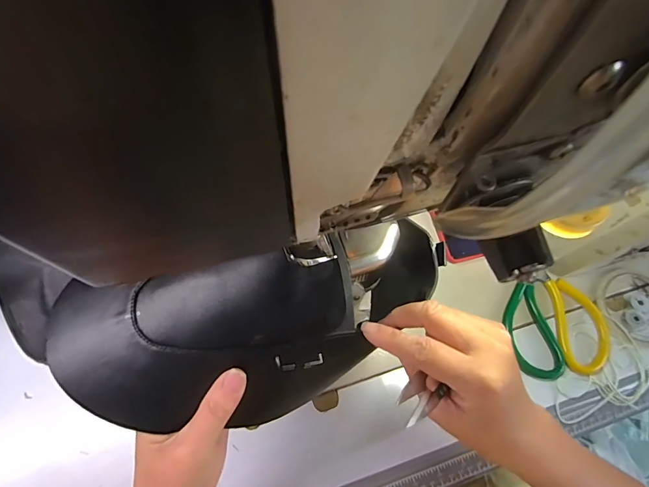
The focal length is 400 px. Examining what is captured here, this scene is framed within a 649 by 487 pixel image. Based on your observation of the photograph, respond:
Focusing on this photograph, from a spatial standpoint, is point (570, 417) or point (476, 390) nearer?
point (476, 390)

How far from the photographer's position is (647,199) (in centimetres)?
30.2

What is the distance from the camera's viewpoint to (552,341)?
1.357 ft

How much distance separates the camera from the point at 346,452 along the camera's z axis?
39.5 centimetres

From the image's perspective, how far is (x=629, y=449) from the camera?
103.2cm

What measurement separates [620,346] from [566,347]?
62mm

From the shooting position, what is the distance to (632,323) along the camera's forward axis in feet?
1.39

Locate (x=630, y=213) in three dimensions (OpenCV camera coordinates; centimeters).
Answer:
(25.8, -2.5, 32.1)

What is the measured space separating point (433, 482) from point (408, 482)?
2.5cm

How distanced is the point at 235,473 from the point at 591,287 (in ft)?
1.41

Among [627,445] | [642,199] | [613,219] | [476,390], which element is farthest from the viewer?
[627,445]

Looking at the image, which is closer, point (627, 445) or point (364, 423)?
point (364, 423)

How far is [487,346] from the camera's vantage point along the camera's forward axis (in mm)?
229

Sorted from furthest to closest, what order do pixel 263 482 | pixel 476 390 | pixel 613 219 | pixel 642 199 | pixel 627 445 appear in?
pixel 627 445 > pixel 263 482 > pixel 613 219 > pixel 642 199 > pixel 476 390

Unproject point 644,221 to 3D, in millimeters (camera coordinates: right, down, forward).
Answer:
(266, -18, 317)

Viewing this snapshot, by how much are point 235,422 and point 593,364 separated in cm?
36.5

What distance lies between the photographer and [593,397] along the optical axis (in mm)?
399

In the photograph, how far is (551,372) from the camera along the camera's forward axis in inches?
15.68

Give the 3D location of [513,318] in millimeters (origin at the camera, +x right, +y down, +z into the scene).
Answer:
(207, 81, 424)

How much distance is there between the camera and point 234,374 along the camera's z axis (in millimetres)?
240

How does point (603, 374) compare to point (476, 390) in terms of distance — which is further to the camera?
point (603, 374)

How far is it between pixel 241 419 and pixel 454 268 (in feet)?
0.91

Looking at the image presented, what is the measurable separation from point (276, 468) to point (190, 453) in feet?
0.60
